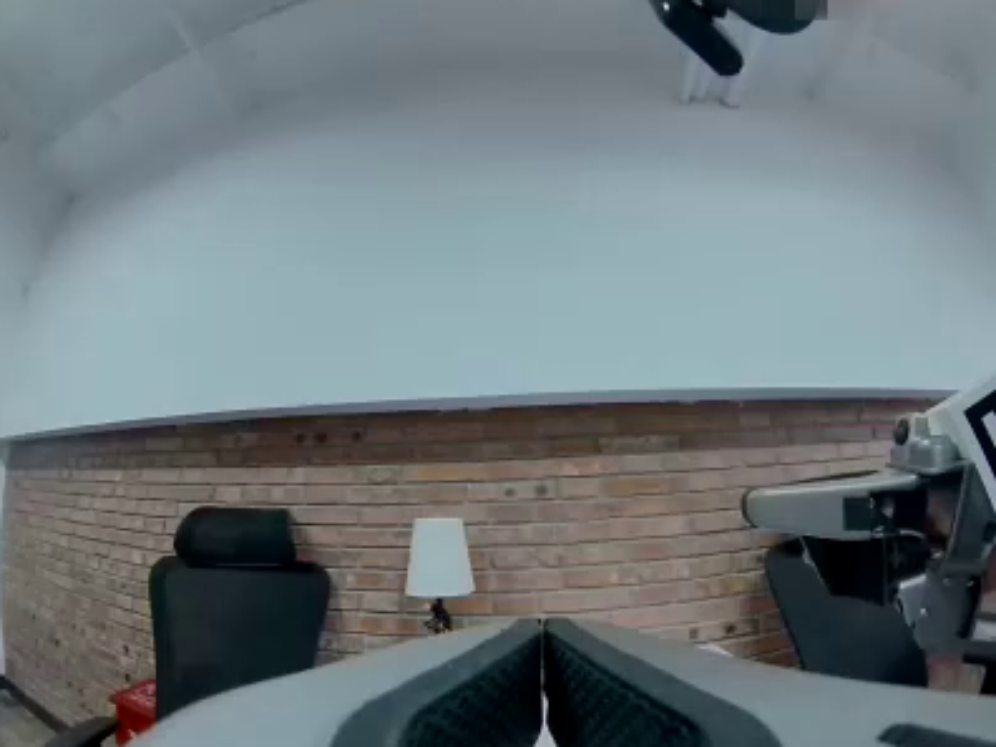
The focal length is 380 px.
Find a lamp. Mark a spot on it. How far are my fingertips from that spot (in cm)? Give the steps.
Where the fingertips would meet: at (562, 606), depth ≈ 11.0 cm
Lamp: at (441, 564), depth ≈ 79.6 cm
Ahead = object depth - fingertip depth = 79.6 - 11.0 = 68.6 cm
Right of the fingertips ≈ -21.7 cm
Down from the fingertips ≈ 23.8 cm
Straight-line distance = √(ahead² + right² + down²) = √(68.6² + (-21.7)² + 23.8²) = 75.8 cm
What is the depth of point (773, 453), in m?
1.043
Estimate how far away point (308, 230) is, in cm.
109.5
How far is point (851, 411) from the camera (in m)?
1.076
